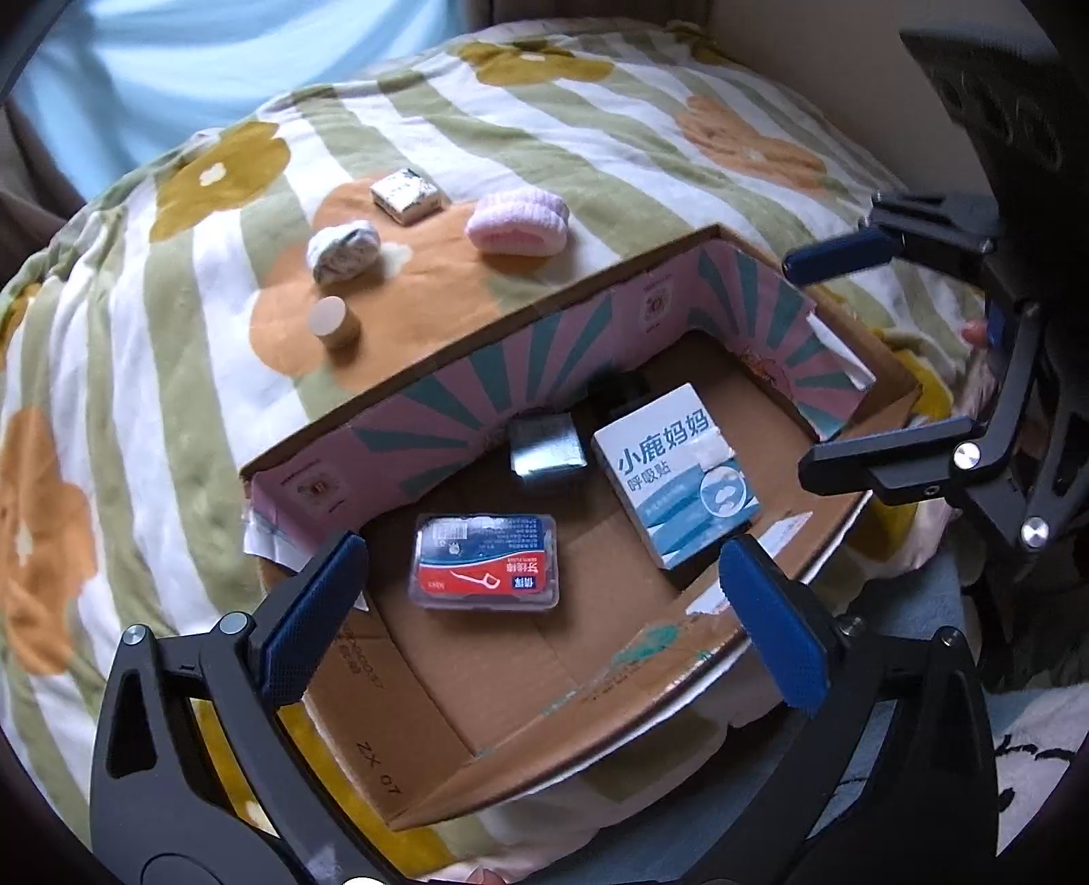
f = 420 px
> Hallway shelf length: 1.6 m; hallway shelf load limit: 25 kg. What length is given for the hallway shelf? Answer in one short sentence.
The hallway shelf is 1.6 m long.
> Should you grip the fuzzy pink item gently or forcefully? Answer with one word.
Gently
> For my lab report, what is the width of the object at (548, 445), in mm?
My estimate is 41 mm.
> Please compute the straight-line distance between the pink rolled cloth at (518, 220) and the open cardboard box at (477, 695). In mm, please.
Roughly 329 mm in a straight line.
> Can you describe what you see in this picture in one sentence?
An open cardboard box holding a few small packages sits on a striped, flowered bedspread, with several small objects lying beyond it and black and blue gripper jaws around the edges.
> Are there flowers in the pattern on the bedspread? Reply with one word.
Yes
